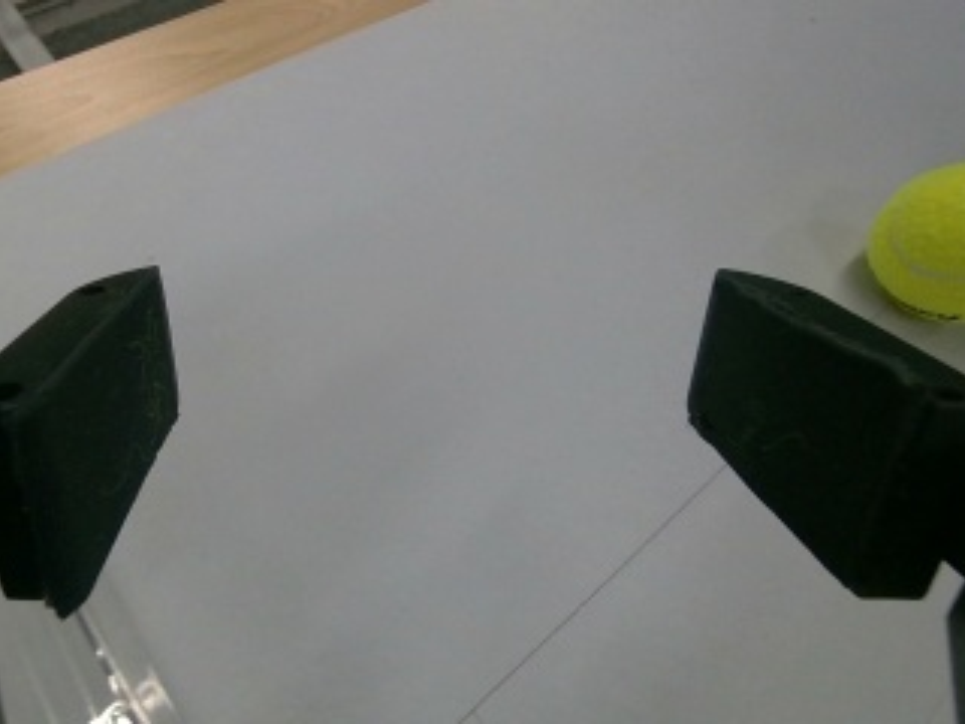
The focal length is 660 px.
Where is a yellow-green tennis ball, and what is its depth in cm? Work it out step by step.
Pixel: (948, 251)
Endpoints: (949, 167), (949, 321)
Apparent size = 321 − 167 = 154 px
Real size ≈ 6.2 cm
Distance from the camera = focal length × real size ÷ apparent size = 660 × 6.2 ÷ 154 = 26.6 cm
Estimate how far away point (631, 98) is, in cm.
36.1
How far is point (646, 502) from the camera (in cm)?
23.7
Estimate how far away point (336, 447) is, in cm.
24.1
